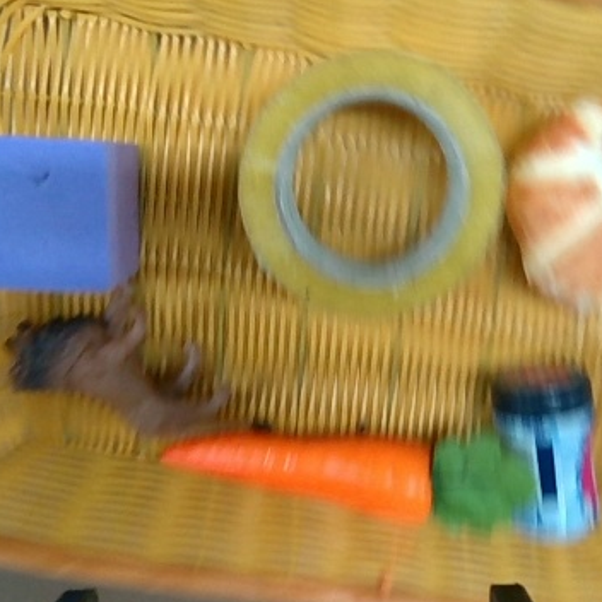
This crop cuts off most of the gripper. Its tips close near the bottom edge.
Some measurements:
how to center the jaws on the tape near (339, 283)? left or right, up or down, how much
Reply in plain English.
Correction is 1.2 cm to the right and 7.6 cm up.

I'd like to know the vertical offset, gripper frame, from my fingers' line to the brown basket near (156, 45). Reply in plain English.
Around 18.6 cm up, I think.

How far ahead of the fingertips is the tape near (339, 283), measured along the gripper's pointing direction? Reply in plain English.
13.9 cm ahead.

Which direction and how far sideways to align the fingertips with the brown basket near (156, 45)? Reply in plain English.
7.3 cm to the left to line up with the brown basket near (156, 45).

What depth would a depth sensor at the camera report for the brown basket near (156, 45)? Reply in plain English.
Looks like 30.6 cm.

